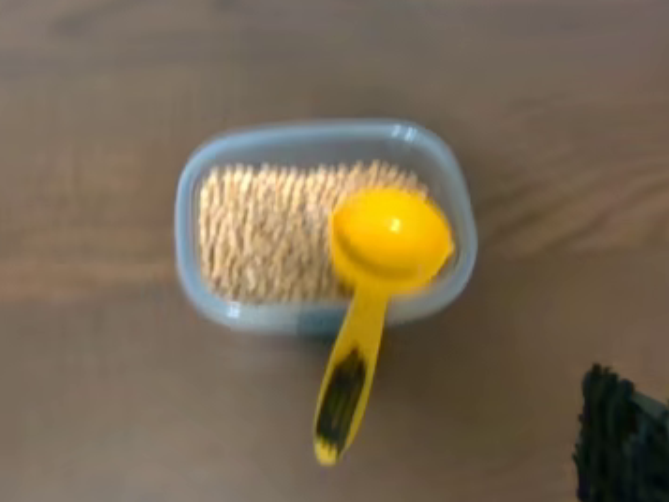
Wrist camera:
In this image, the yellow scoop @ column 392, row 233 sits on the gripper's right.
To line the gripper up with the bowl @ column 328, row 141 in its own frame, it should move 4.2 centimetres right and 2.6 centimetres down.
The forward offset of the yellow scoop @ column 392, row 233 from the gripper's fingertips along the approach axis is 24.2 centimetres.
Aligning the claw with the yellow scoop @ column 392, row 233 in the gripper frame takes 7.6 centimetres right and 6.8 centimetres down.
